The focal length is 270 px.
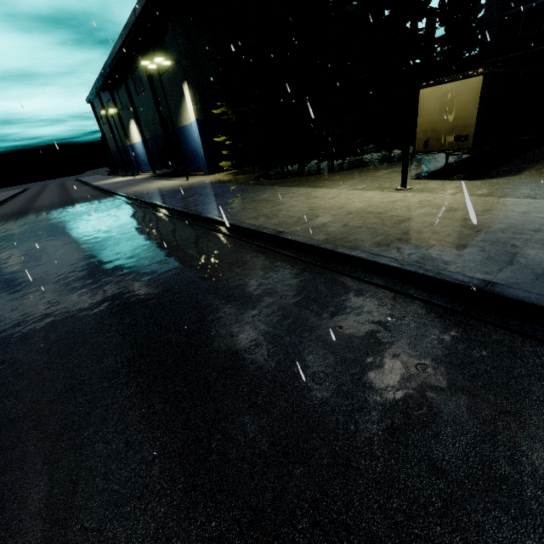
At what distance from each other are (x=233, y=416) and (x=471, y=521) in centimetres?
220

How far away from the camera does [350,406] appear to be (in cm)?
297

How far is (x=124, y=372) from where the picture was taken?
13.1ft

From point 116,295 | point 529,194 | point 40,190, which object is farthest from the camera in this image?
point 40,190

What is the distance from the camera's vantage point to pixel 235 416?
3.07 metres

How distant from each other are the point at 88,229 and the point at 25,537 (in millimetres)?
14142

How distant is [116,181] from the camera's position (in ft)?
134

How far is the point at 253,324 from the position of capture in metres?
4.57

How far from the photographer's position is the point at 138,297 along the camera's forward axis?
19.9 ft

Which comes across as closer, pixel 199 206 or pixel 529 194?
pixel 529 194

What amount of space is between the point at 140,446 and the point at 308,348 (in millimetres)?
2280

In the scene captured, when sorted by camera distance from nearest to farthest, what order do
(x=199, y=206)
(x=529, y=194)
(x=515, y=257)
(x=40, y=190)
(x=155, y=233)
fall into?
1. (x=515, y=257)
2. (x=529, y=194)
3. (x=155, y=233)
4. (x=199, y=206)
5. (x=40, y=190)

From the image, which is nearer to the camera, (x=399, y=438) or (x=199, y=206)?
(x=399, y=438)

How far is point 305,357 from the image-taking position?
147 inches

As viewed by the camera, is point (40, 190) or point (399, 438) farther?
point (40, 190)

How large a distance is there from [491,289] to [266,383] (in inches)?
139

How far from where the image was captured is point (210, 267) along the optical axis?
7016mm

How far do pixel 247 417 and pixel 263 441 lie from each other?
34cm

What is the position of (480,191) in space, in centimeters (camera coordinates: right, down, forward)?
(696, -268, 907)

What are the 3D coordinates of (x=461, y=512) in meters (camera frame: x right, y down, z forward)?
(1.44, 1.82, 2.07)

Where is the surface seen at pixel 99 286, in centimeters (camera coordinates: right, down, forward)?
(-443, 36, 700)

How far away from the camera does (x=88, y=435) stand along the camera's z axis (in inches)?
124

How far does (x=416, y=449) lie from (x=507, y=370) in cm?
156
